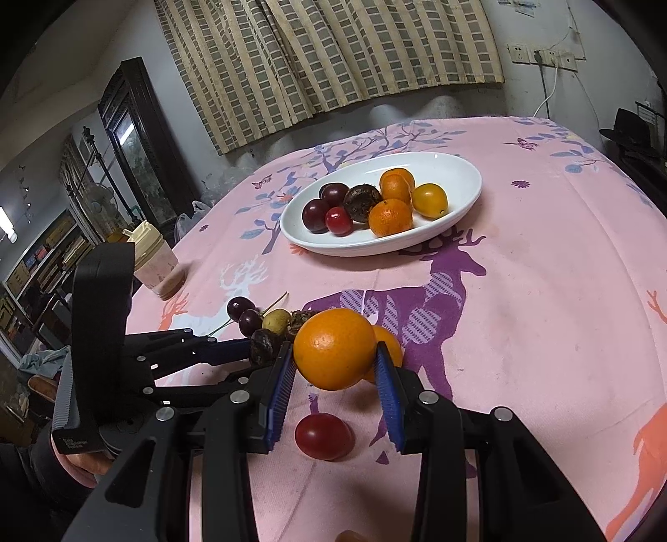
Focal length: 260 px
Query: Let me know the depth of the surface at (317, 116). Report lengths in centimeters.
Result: 100.4 cm
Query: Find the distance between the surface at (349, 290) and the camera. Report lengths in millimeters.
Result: 227 mm
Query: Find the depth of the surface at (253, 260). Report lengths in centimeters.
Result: 33.5 cm
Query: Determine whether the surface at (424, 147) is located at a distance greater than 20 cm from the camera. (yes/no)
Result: yes
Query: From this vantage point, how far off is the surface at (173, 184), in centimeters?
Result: 131.4 cm
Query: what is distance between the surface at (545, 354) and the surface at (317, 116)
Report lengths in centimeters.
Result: 122.4 cm
